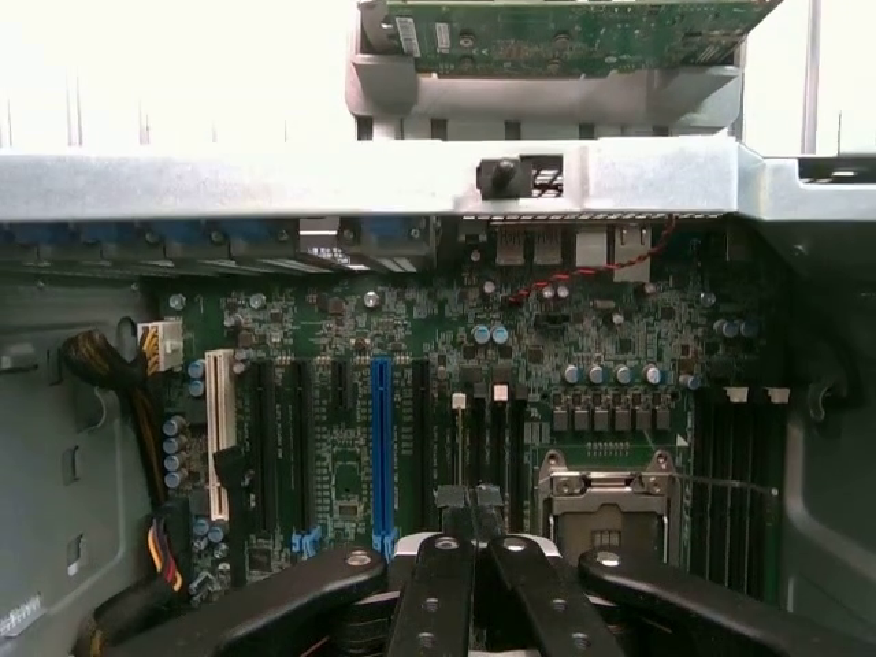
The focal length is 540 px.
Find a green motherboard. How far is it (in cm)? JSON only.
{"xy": [467, 40], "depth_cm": 23.0}
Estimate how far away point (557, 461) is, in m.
0.282
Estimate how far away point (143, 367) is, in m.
0.239
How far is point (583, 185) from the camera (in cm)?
12.5
